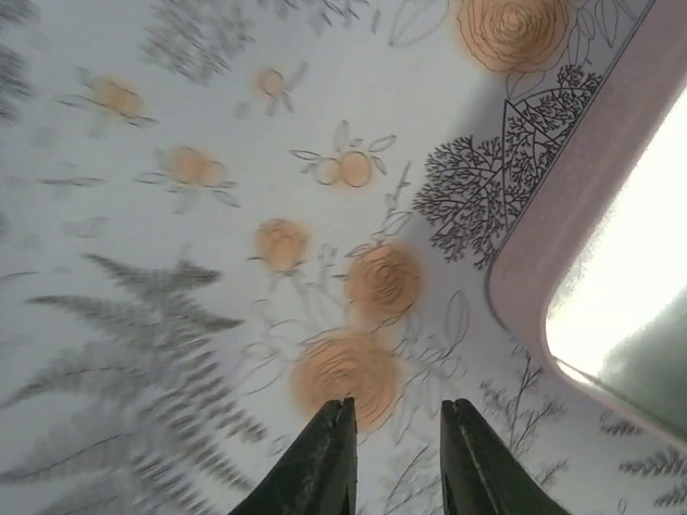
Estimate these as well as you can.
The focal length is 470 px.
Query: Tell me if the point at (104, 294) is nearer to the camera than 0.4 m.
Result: Yes.
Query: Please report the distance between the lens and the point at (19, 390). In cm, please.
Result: 18.9
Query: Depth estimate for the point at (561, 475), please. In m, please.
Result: 0.177
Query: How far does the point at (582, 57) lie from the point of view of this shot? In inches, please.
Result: 6.3
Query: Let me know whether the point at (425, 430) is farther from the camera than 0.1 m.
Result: Yes.
